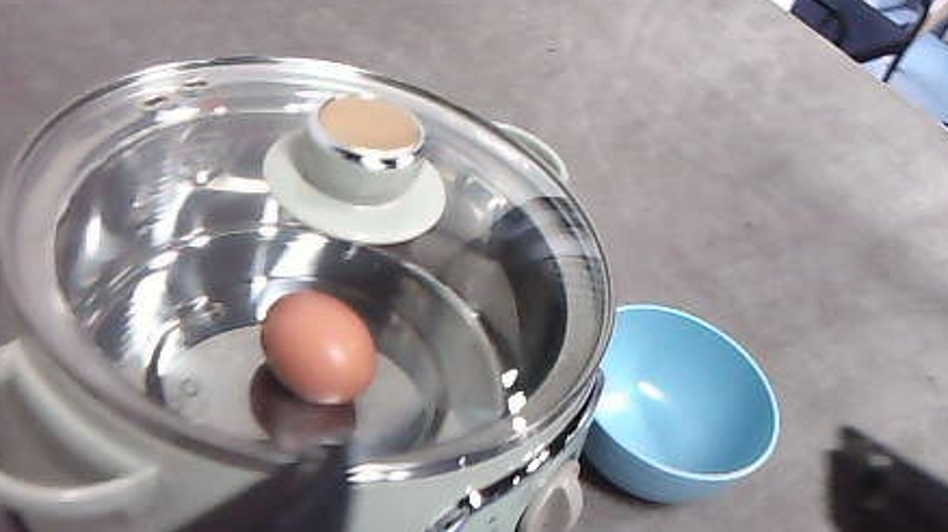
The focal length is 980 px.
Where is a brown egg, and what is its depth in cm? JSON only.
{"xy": [314, 340], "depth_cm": 42.7}
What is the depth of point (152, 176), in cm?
42.7
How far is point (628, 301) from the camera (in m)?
0.651
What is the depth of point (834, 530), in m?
0.563
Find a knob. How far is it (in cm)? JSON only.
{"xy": [550, 513], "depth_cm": 40.2}
